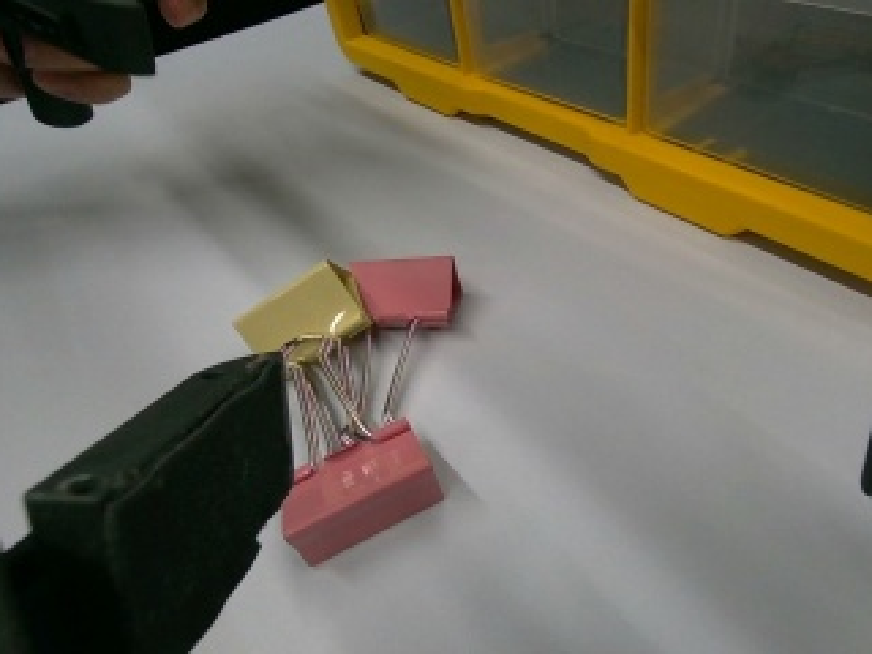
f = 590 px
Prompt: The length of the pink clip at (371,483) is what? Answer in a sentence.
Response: At full length, the pink clip at (371,483) measures close to 4.1 centimeters.

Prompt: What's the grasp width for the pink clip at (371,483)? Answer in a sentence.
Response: To fit around the pink clip at (371,483), the fingers should spread 2.5 centimeters.

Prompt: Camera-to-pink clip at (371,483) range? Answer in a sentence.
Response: Judging by eye, the pink clip at (371,483) is 16.4 centimeters from the camera.

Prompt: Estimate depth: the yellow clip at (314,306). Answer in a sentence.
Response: The range from the camera to the yellow clip at (314,306) is 20.9 centimeters.

